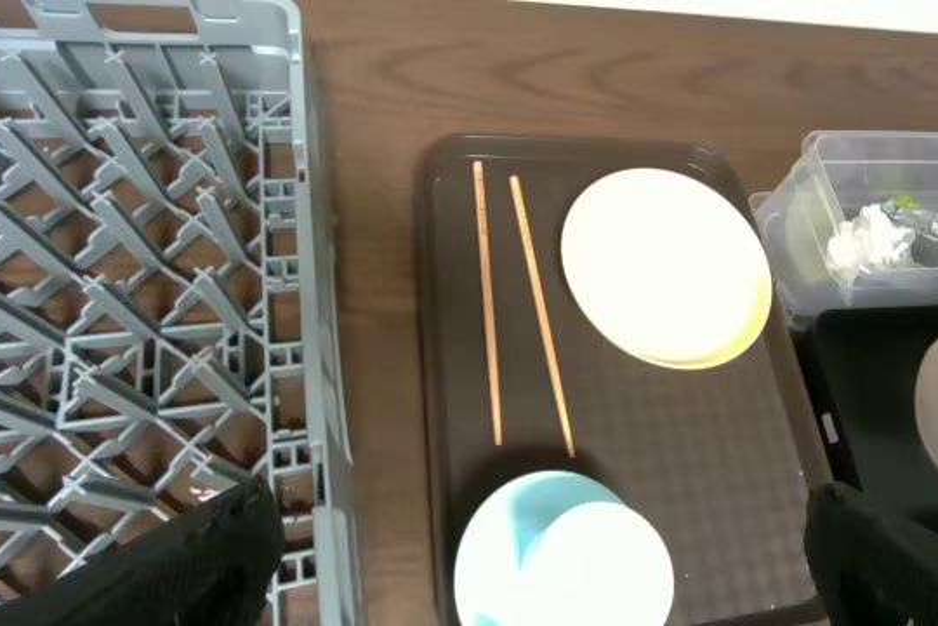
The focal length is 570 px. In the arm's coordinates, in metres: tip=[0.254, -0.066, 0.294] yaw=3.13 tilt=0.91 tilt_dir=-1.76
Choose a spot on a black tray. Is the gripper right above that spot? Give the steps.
Black tray: at (683, 440)
Where the gripper would land: (431, 559)
Gap right in the picture: about 0.181 m
Gap up in the picture: about 0.085 m
Picture right, in the arm's axes = (cos(yaw), sin(yaw)) = (cos(3.13), sin(3.13)) = (-1.000, 0.012)
Picture up, in the arm's axes = (-sin(yaw), cos(yaw)) = (-0.012, -1.000)
Move = gap right * picture right + gap up * picture up = 0.181 * (-1.000, 0.012) + 0.085 * (-0.012, -1.000) = (-0.182, -0.083) m
New position = tip + move = (0.254, -0.066) + (-0.182, -0.083) = (0.072, -0.149) m
Distance to move = sqrt((-0.182)^2 + (-0.083)^2) = 0.200 m
Lined up (within 0.02 m)? 0.200 >= 0.02, so no
